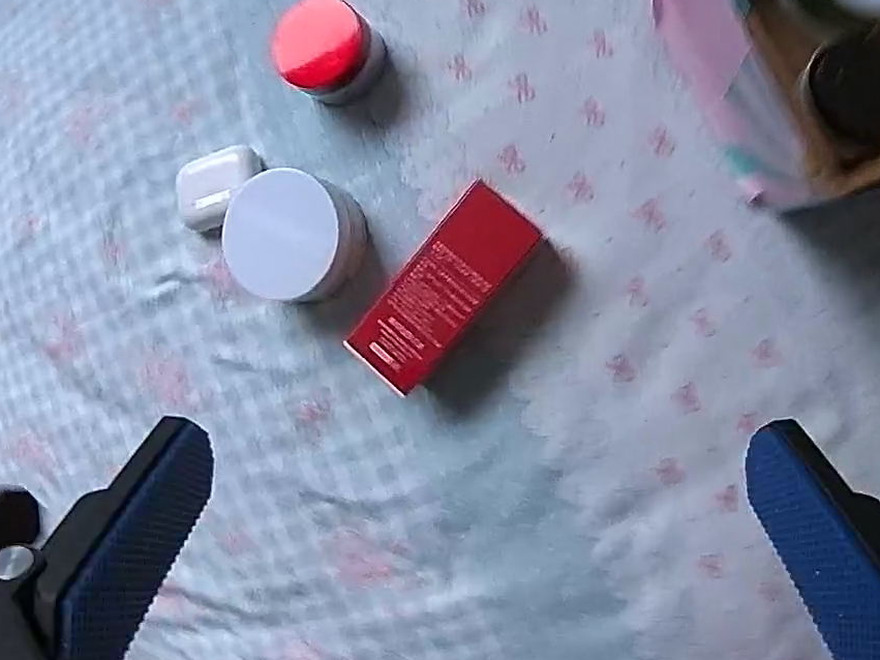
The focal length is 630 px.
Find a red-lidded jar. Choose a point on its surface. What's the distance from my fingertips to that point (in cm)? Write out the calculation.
Where the fingertips would meet: pixel (478, 420), depth: about 12.9 cm
Red-lidded jar: pixel (327, 52), depth: about 31.6 cm
Forward = object depth - fingertip depth = 31.6 - 12.9 = 18.7 cm
Right of the fingertips: about -7.8 cm
Down from the fingertips: about -13.9 cm
Distance = sqrt(forward^2 + right^2 + down^2) = sqrt(18.7^2 + (-7.8)^2 + (-13.9)^2) = 24.6 cm
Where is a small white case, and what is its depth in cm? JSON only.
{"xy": [212, 187], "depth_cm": 34.9}
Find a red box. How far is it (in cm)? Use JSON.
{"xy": [445, 288], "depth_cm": 29.5}
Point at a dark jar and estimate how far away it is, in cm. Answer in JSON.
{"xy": [855, 84], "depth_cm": 24.5}
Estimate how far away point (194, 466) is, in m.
0.105
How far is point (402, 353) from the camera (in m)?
0.297
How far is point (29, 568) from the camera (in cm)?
6.4
